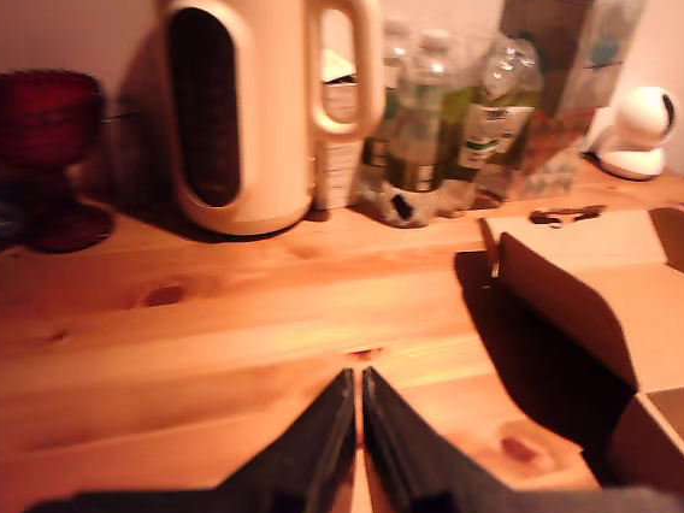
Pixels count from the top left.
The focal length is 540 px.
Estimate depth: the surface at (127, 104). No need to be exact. About 24 in
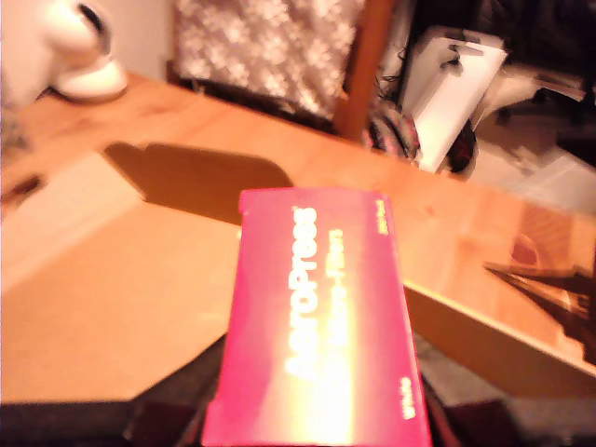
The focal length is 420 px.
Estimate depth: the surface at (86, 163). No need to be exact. About 15 in
